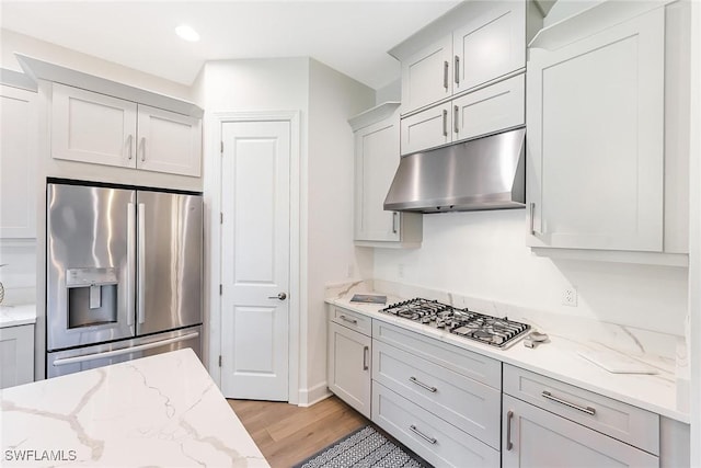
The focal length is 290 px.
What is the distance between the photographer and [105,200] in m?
1.92

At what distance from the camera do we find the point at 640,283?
4.75ft

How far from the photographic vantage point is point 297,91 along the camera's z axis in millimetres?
2420

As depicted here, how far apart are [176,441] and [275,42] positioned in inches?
97.5

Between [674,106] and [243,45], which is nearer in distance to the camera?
[674,106]

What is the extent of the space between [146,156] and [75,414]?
79.8 inches

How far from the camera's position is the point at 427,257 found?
244 cm

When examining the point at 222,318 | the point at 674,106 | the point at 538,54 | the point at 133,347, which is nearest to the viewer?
the point at 674,106

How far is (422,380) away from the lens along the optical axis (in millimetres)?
1763

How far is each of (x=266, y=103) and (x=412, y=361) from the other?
2.29m

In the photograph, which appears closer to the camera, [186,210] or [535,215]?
[535,215]

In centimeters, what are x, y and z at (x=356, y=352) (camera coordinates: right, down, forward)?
(5, 91, 222)

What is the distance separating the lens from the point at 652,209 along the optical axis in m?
1.17

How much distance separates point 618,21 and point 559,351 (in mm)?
1529

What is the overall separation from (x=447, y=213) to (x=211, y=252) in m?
1.98

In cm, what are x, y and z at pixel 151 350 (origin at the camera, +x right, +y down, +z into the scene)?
(-146, 85, 210)

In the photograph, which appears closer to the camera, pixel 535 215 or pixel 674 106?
pixel 674 106

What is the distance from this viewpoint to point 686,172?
1094mm

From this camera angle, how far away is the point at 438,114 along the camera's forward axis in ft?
6.43

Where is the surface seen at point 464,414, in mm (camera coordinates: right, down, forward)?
(616, 972, 1544)

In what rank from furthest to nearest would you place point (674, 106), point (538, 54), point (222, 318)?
1. point (222, 318)
2. point (538, 54)
3. point (674, 106)

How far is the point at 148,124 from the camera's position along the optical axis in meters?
2.30

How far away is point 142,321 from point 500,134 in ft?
8.78
